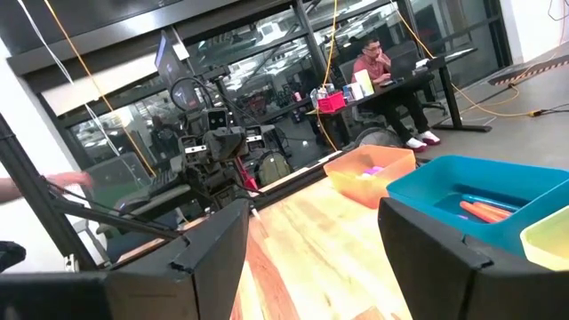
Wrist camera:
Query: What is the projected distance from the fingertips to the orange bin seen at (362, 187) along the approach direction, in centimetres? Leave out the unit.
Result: 38.6
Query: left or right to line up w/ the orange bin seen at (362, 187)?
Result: right
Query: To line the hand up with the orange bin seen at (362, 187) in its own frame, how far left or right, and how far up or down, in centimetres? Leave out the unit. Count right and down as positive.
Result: 12.3, 17.8
